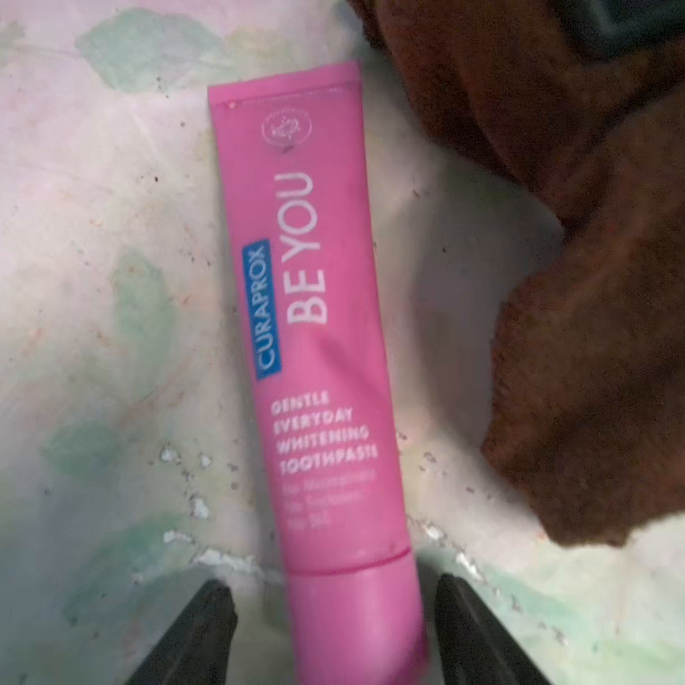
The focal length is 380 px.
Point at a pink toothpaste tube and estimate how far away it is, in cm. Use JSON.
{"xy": [286, 122], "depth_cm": 10.5}
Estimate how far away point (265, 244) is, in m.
0.10
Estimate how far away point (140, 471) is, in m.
0.10
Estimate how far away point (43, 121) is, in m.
0.12
